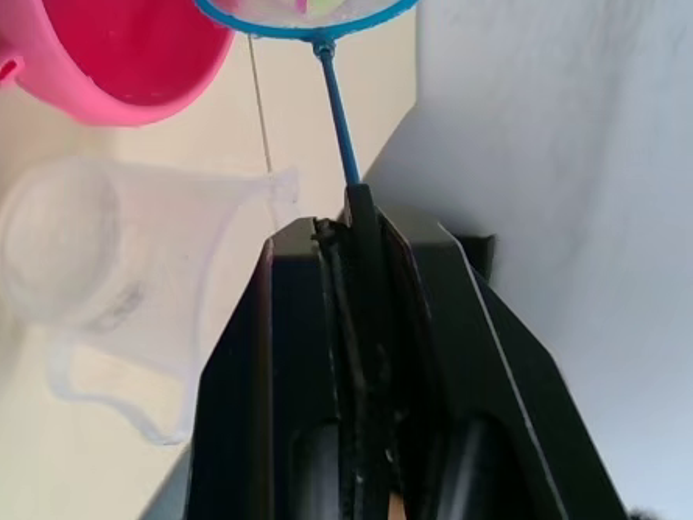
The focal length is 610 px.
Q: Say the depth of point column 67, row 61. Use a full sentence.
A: The image puts point column 67, row 61 at a depth of 6.3 inches.
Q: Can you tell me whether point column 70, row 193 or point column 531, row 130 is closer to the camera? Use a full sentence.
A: For point column 70, row 193 versus point column 531, row 130, closer to the camera is point column 70, row 193.
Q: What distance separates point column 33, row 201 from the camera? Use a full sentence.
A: The distance between the lens and point column 33, row 201 is 10.4 inches.
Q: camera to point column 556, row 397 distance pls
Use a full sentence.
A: From where the picture was taken, point column 556, row 397 is about 2.5 inches away.
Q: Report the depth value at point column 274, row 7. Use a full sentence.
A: The distance from the camera to point column 274, row 7 is 7.3 inches.
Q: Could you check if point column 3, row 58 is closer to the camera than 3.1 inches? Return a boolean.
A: false
